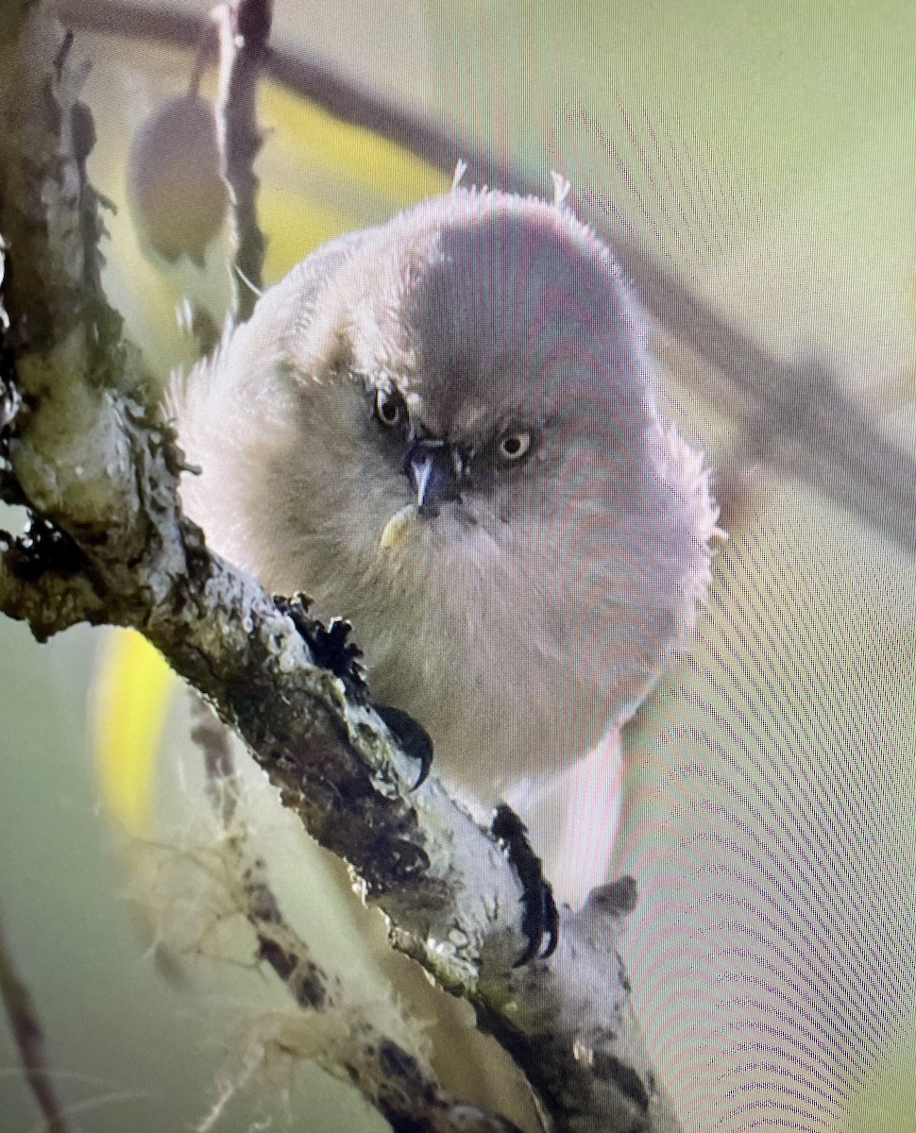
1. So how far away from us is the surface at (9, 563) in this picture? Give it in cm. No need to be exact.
14 cm.
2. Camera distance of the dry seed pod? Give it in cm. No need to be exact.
15 cm.
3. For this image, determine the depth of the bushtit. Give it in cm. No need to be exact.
15 cm.
